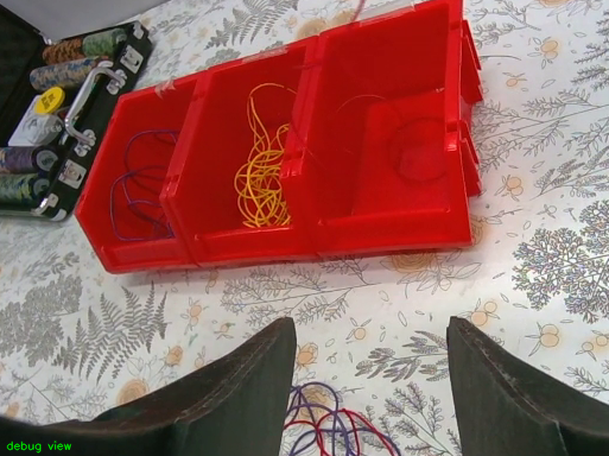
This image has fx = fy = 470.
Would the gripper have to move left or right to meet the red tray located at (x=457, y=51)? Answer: right
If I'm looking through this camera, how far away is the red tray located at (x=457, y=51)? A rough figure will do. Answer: 312 mm
